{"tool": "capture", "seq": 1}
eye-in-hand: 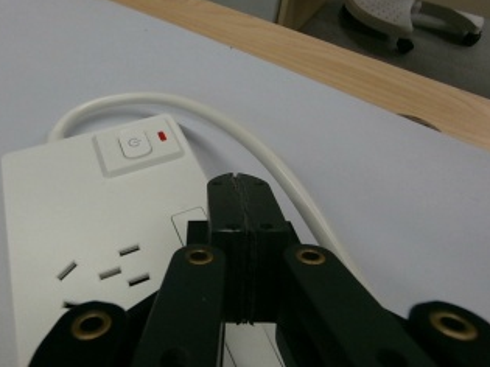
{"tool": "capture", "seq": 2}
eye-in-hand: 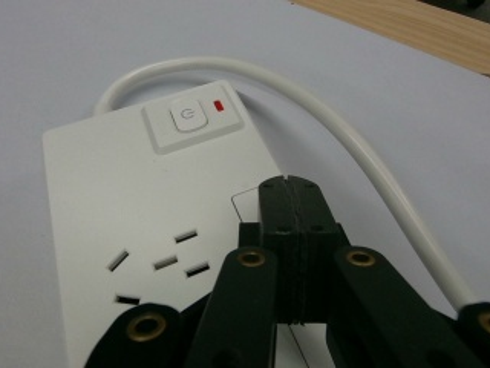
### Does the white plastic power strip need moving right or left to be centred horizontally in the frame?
Right

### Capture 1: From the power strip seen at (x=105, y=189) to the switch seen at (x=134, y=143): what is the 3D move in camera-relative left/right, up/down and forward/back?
Right 1.0 cm, then up 2.1 cm, then forward 1.4 cm

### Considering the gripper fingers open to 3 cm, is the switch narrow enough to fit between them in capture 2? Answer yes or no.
Yes

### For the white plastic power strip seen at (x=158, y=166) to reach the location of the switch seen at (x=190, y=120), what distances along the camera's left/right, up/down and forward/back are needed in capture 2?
Right 1.1 cm, then up 2.0 cm, then forward 0.9 cm

